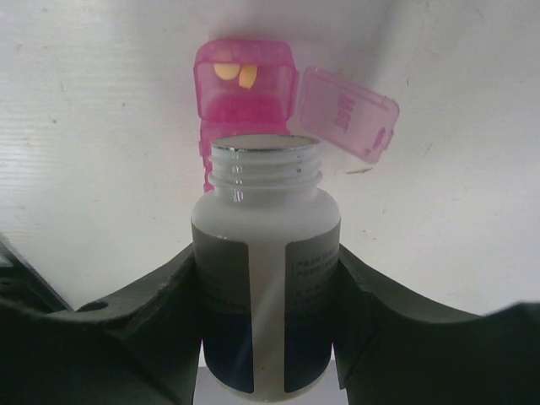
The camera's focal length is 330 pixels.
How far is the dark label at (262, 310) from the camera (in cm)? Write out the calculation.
True size ≈ 4.2 cm
Opposite edges: (202, 311), (330, 309)
Size in the image = sqrt((330 - 202)^2 + (311 - 309)^2) = 128 px
Distance = focal length * true size / size in the image = 330 * 4.2 / 128 = 10.8 cm
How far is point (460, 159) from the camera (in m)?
0.197
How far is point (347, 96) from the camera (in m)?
0.156
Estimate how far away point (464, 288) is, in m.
0.366
